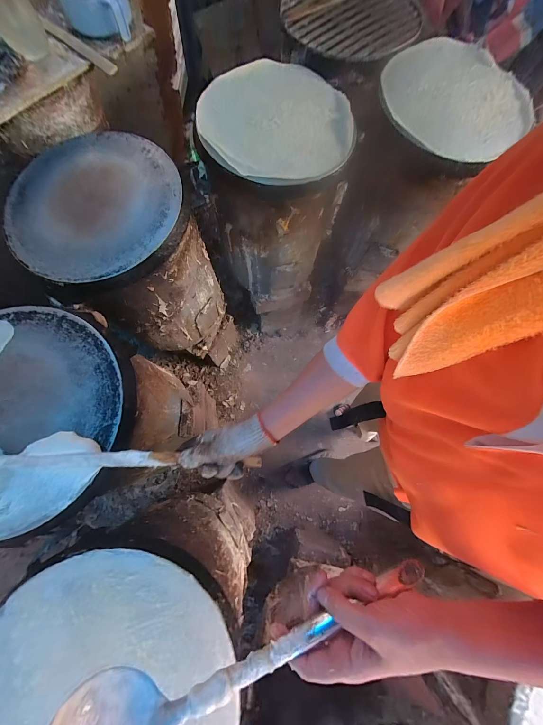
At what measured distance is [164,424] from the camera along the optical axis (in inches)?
48.03

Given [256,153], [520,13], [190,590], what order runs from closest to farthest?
[190,590], [256,153], [520,13]

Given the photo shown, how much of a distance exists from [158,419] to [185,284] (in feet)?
2.303

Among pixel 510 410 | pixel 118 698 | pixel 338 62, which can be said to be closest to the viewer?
pixel 510 410

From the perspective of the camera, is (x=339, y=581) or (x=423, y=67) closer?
(x=339, y=581)

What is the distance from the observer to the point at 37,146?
667 millimetres

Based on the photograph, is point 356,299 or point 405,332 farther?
point 356,299

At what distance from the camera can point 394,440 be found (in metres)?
0.338

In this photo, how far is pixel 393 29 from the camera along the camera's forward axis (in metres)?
0.691

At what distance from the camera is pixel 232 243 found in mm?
858

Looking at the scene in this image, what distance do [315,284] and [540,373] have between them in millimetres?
1350

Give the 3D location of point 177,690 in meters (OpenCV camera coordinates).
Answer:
(-0.126, 0.439, 0.366)

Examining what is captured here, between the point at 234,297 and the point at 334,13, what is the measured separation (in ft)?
3.086

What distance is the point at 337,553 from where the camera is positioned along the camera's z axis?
3.324 ft

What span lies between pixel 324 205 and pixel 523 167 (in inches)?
24.65

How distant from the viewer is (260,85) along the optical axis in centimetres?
63.0

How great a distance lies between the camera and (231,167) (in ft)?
1.977

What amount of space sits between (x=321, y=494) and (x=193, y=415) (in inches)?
26.61

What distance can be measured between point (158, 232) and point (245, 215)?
23.3 cm

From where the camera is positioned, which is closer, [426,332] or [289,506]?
[426,332]

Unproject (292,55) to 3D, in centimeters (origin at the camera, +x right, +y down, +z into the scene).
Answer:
(5.4, -80.5, 71.6)

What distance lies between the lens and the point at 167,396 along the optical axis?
1248 mm

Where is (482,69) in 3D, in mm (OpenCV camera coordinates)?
(514, -715, 666)
